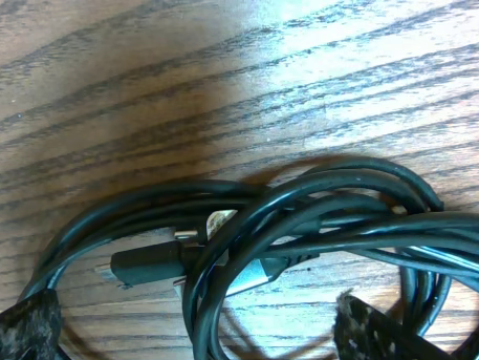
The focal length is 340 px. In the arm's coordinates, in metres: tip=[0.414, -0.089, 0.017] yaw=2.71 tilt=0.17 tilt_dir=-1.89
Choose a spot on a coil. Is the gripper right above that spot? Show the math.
Coil: pixel (306, 227)
Where the gripper would land: (199, 292)
Error right in the image ≈ 0.032 m
Error up in the image ≈ 0.020 m
Image right, in the arm's axes = (cos(yaw), sin(yaw)) = (cos(2.71), sin(2.71)) = (-0.908, 0.418)
Image up, in the arm's axes = (-sin(yaw), cos(yaw)) = (-0.418, -0.908)
Move = error right × image right + error up × image up = 0.032 × (-0.908, 0.418) + 0.020 × (-0.418, -0.908) = (-0.037, -0.005) m
New position = tip + move = (0.414, -0.089) + (-0.037, -0.005) = (0.377, -0.094) m
Length of the move = √((-0.037)² + (-0.005)²) = 0.037 m
Lined up (within 0.02 m)? 0.037 ≥ 0.02, so no
